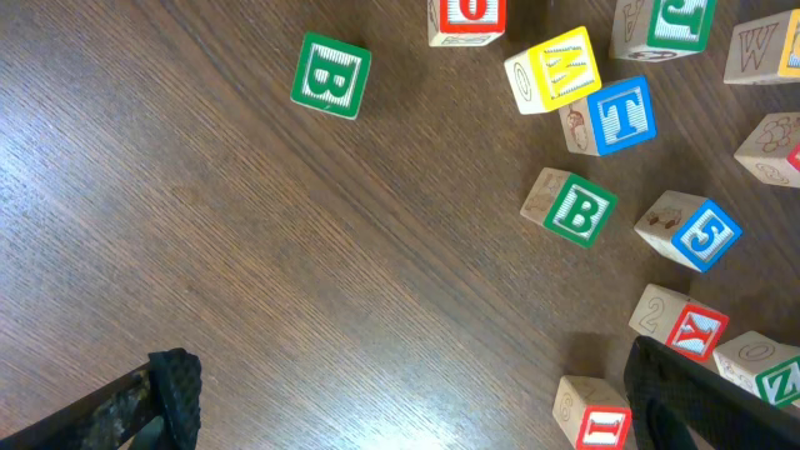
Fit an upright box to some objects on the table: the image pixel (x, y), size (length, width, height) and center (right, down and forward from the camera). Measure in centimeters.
1. wooden alphabet block: [551, 75], [3.4, 3.0, 3.1], [7.3, -7.4, 20.2] cm
2. wooden alphabet block: [565, 204], [3.5, 2.9, 3.0], [8.7, -1.1, 21.8] cm
3. wooden alphabet block: [693, 231], [3.5, 3.4, 3.1], [15.7, 0.3, 22.7] cm

